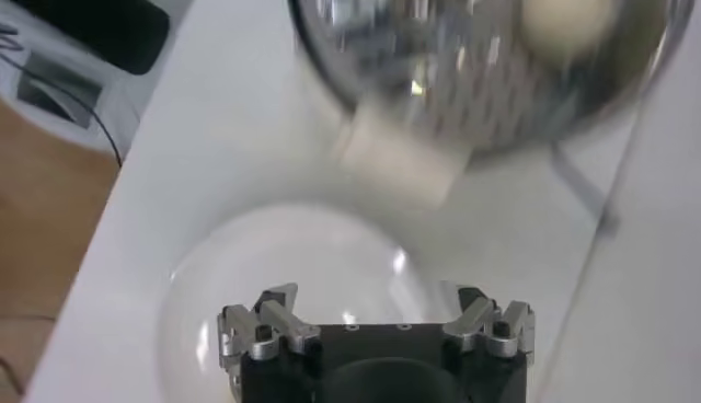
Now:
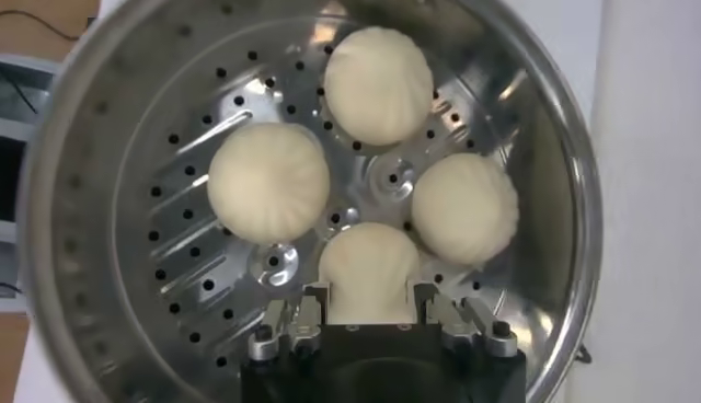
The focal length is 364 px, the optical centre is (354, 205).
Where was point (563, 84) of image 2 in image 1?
out of view
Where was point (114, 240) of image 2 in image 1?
out of view
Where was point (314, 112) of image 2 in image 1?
out of view
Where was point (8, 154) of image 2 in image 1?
out of view
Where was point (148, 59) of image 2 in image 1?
out of view
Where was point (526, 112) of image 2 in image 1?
out of view
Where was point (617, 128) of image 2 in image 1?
out of view
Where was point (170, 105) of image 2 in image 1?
out of view
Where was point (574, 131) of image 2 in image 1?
out of view
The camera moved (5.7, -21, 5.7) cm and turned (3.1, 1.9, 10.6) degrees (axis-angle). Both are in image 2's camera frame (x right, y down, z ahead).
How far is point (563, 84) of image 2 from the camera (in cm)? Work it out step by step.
In image 1: out of view, so can't triangulate
Depth by eye ≈ 20.6 cm
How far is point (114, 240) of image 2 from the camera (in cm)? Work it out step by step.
In image 1: out of view, so can't triangulate
Depth by eye ≈ 22.0 cm
